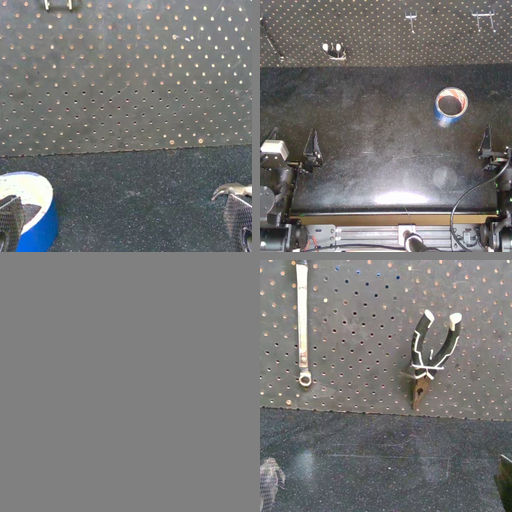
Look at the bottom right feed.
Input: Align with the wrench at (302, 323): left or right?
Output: left
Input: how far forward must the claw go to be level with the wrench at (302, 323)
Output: 22.5cm
